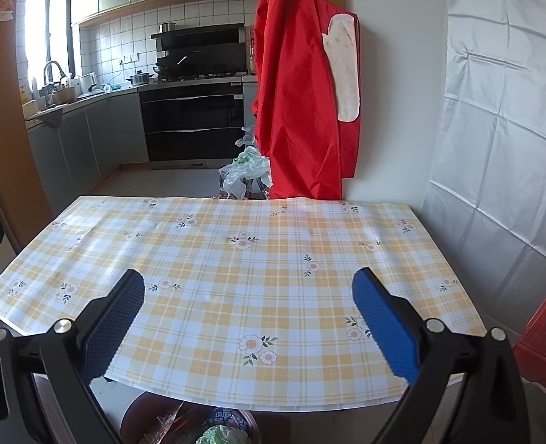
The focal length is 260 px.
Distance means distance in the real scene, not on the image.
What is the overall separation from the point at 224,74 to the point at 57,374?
7.665 ft

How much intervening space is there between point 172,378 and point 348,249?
0.479 metres

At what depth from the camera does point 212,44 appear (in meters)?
1.992

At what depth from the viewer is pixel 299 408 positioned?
0.318 m

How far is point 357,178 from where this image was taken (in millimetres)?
767

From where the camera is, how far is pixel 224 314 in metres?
0.460

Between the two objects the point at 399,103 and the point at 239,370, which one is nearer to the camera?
the point at 239,370

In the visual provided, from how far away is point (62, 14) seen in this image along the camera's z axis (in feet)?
4.389

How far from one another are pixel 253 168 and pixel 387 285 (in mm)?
1035

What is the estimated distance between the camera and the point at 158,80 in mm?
1967

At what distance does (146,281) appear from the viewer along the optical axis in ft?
1.674

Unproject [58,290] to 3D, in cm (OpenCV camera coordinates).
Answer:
(-49.2, 17.7, 44.2)

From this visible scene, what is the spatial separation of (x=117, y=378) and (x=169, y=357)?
103 millimetres

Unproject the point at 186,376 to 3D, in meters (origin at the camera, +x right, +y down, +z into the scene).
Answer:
(-0.130, 0.251, 0.348)

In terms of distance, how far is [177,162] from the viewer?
2200 millimetres

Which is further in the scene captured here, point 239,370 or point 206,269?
point 206,269

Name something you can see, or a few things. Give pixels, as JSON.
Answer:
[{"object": "white sheet", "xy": [503, 119]}, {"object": "brown bin", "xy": [130, 422]}]

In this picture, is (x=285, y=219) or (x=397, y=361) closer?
(x=397, y=361)
